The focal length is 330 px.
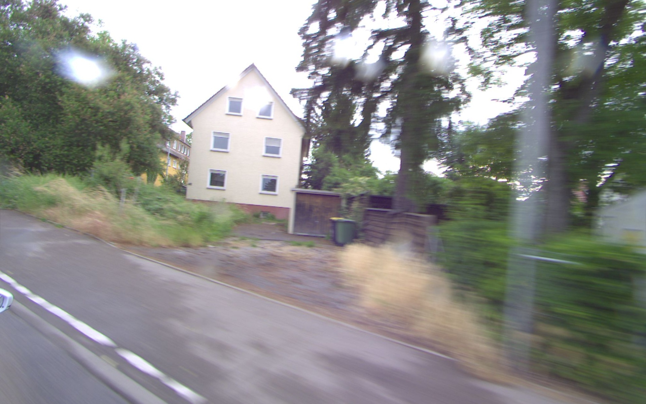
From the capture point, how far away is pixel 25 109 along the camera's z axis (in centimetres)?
1603

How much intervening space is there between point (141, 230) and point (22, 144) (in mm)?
10760

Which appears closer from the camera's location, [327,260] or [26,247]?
[26,247]

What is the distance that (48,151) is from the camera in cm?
1515

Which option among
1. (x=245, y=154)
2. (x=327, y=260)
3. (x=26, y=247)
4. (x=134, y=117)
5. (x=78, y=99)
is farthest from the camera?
(x=245, y=154)

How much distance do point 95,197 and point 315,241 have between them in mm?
7753

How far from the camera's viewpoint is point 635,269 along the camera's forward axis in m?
3.02

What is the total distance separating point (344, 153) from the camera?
1160 centimetres

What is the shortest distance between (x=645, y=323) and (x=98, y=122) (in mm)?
18851

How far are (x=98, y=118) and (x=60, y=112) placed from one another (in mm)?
3457

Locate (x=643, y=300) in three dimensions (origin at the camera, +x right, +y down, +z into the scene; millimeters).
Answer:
(2855, 766, 2971)

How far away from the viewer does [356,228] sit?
13304 mm

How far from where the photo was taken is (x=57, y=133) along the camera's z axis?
15447mm

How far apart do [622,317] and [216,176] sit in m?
29.0

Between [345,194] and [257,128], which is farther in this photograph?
[257,128]

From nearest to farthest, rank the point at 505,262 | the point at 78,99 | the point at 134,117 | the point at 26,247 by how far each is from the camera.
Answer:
the point at 505,262
the point at 26,247
the point at 78,99
the point at 134,117

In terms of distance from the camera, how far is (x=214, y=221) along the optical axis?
1254cm

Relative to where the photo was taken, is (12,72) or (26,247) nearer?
(26,247)

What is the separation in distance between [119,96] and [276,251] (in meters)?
14.0

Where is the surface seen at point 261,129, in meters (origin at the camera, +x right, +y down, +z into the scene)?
(-4.69, -5.91, 24.85)

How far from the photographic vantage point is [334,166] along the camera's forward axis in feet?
69.6

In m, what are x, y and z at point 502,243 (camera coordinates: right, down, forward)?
(2.07, 0.37, 3.86)

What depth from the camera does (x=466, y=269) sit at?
454 centimetres
